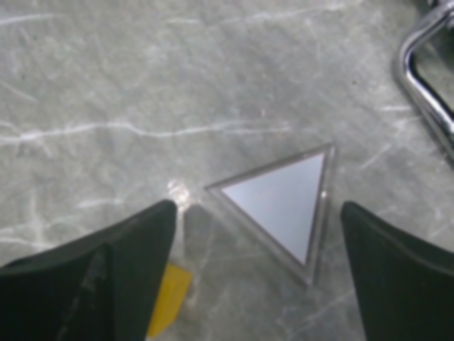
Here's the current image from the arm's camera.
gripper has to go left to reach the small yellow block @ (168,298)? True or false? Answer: True.
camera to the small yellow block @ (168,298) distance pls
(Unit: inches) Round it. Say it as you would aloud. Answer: Five inches.
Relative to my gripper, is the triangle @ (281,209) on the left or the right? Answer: Right.
